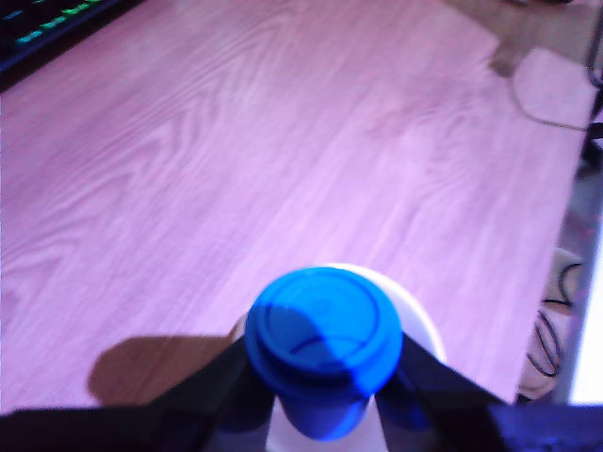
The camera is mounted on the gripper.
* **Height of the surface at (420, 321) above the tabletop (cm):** 8
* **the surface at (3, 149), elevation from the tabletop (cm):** 0
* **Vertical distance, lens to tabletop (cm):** 24
